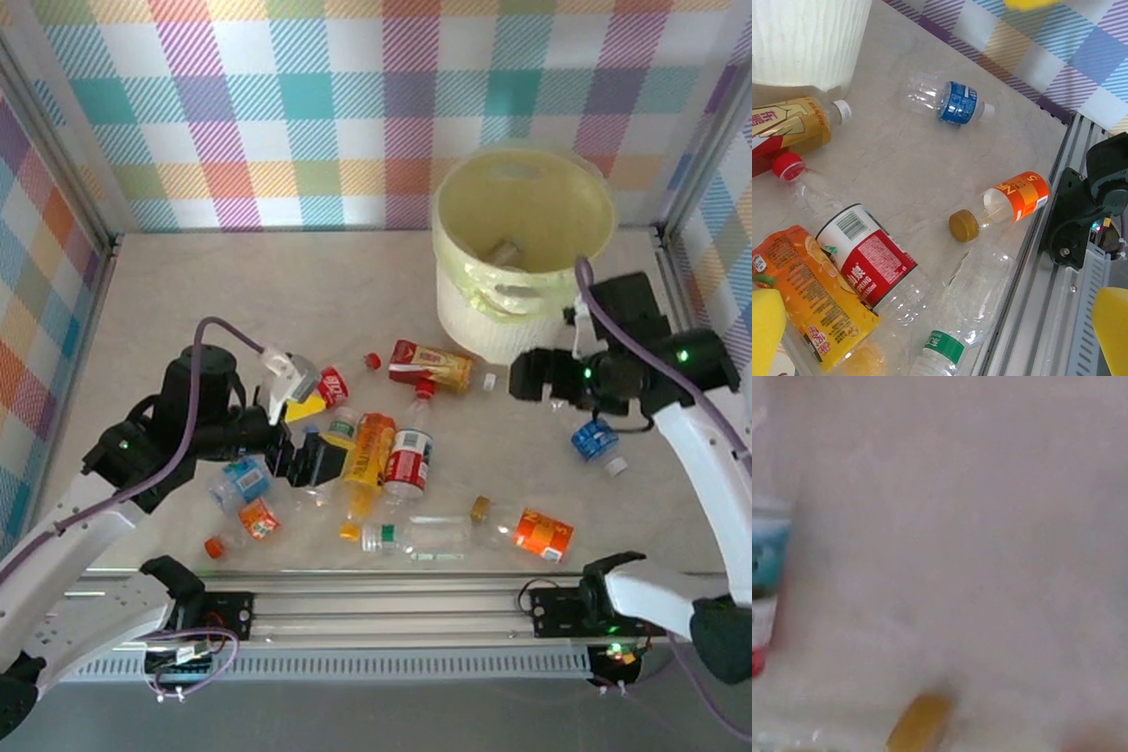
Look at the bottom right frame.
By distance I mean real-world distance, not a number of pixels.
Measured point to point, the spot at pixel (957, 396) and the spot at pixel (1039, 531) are 8.2 cm apart.
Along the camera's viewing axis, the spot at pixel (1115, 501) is 31.8 cm out.
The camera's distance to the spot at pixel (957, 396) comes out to 33.1 cm.
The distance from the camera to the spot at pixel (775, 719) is 38.4 cm.
